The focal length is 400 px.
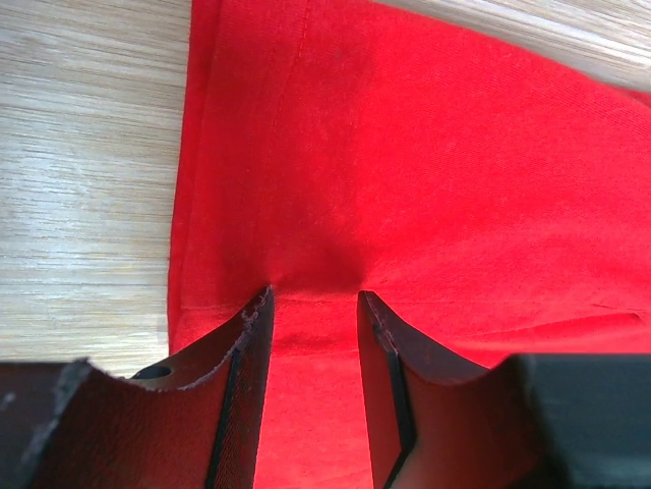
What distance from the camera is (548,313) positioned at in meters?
0.195

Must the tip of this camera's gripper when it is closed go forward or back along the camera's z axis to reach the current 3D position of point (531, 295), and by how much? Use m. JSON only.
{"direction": "forward", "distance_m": 0.035}

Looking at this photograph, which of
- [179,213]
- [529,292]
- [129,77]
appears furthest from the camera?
[529,292]

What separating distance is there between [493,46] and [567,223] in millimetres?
83

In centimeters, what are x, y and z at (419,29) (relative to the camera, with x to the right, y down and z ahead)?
(2.7, -6.3, 11.6)

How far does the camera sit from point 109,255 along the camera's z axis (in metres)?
0.128

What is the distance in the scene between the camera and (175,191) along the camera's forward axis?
0.406ft

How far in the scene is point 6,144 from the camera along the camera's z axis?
0.105 m

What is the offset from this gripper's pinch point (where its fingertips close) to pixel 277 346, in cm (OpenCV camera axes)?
(-1.7, 2.3, 1.4)

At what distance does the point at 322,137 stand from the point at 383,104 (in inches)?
0.85

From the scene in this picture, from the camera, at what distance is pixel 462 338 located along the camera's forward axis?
189 mm

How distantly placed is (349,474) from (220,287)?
0.151 meters

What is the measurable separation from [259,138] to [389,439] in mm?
89

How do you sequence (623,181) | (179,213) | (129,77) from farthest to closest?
1. (623,181)
2. (179,213)
3. (129,77)

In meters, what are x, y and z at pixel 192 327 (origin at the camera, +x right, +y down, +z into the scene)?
(-0.050, 0.030, 0.149)

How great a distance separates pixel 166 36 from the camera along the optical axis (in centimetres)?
10.3

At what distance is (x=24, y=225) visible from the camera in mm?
117

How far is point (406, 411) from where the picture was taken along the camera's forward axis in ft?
0.212

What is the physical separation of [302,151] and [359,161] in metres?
0.019

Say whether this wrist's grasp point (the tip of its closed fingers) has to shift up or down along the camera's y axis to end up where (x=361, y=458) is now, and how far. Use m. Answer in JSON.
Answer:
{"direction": "down", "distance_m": 0.100}

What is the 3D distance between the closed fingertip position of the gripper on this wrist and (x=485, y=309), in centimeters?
8.3

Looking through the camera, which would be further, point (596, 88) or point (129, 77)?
point (596, 88)

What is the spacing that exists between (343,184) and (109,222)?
7.5 cm

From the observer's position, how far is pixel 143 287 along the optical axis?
137 mm

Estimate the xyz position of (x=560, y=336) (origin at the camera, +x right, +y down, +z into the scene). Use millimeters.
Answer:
(123, 47, 207)

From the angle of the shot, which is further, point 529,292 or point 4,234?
point 529,292
